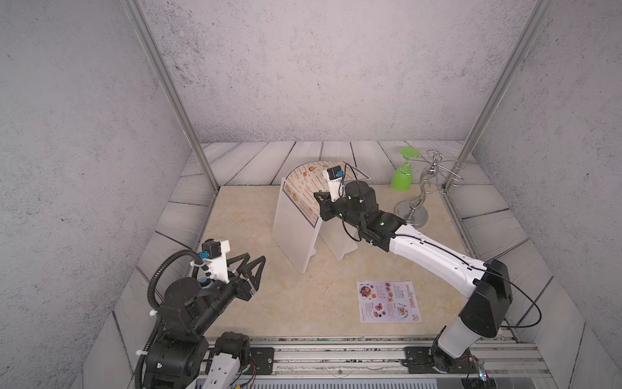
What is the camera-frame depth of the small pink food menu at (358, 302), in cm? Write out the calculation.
Physical span ≈ 13.8 cm
Edges: (356, 281), (360, 322)
Span in the image = √((360 − 356)² + (322 − 281)²) = 41 px
Focal length ≈ 240 px
Depth = focal length × physical span / span in the image = 240 × 13.8 / 41 = 80.8 cm
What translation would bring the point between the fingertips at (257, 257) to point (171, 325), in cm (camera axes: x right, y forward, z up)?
-10.0, -18.9, -7.8
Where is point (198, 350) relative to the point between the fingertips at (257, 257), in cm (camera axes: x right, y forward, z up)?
-5.7, -18.4, -12.3
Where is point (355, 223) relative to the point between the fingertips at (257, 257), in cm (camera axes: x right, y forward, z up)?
24.7, -0.2, 8.5
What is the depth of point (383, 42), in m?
0.799
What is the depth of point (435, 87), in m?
0.909
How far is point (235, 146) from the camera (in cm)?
109.9
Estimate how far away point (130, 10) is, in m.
0.703
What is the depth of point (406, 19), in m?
0.750
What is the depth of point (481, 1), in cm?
71.9
